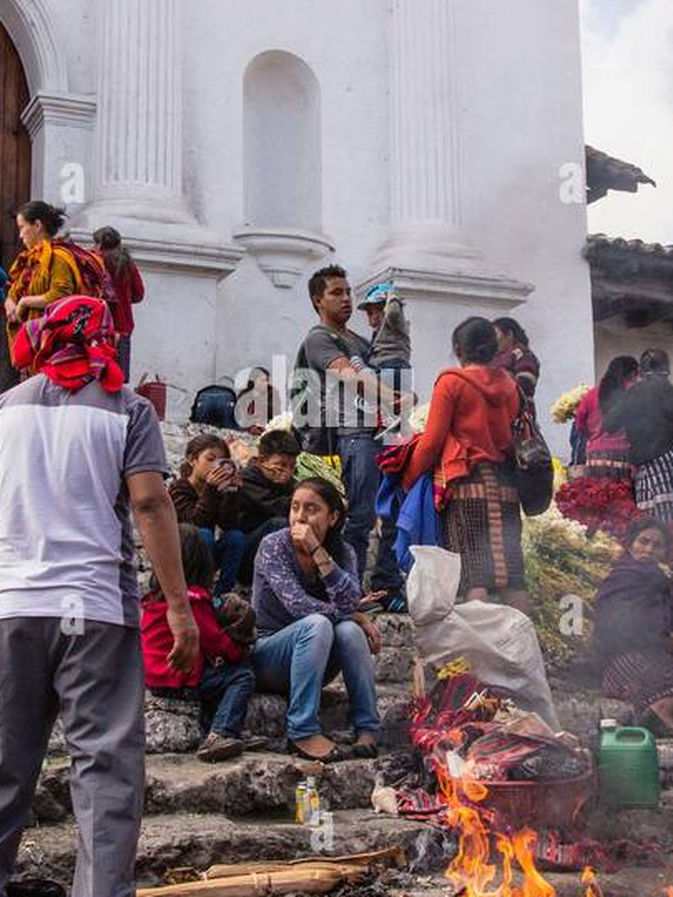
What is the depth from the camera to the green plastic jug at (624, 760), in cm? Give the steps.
Edge pixels: (628, 724), (628, 809)
Actual span across the line of sight ≈ 37.9 cm
Apparent span = 809 − 724 = 85 px
Focal length ≈ 1450 px
Depth = focal length × actual span / apparent span = 1450 × 37.9 / 85 = 646.5 cm
